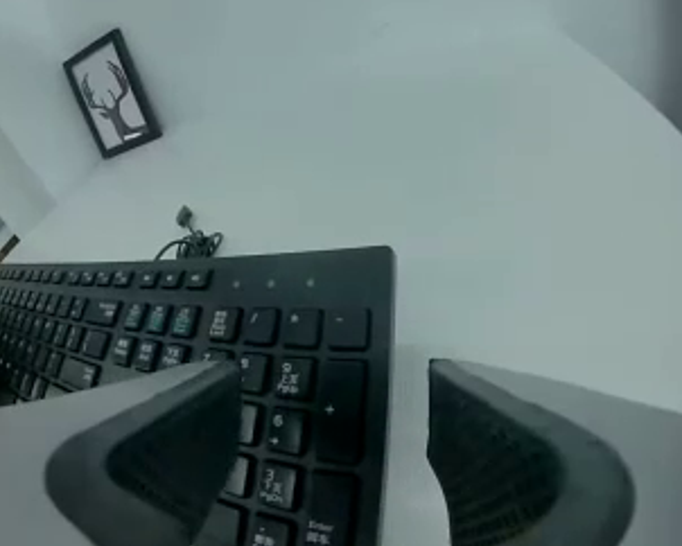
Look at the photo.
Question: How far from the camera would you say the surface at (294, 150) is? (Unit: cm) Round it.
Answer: 30

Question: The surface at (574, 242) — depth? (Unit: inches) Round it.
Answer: 6

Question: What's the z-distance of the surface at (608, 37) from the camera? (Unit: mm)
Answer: 298

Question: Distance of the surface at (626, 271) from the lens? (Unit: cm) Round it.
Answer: 14

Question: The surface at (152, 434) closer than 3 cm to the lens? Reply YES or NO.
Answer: NO

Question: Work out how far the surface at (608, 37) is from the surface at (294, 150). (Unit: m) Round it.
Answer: 0.42

